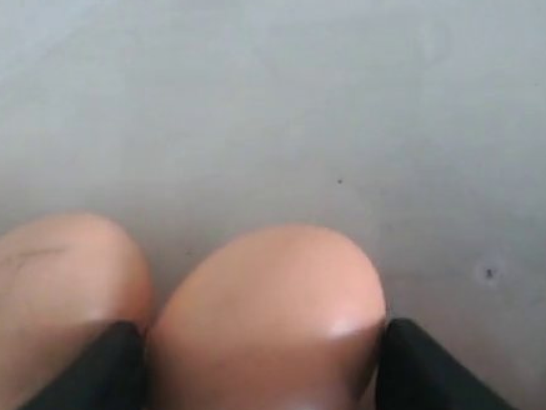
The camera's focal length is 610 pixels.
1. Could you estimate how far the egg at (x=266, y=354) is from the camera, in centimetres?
10.5 cm
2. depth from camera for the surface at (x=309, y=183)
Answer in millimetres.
146 mm
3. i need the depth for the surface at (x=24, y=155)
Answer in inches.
6.3 in
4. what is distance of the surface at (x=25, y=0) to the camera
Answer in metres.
0.152 m
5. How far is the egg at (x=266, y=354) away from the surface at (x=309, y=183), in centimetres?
5.2 cm
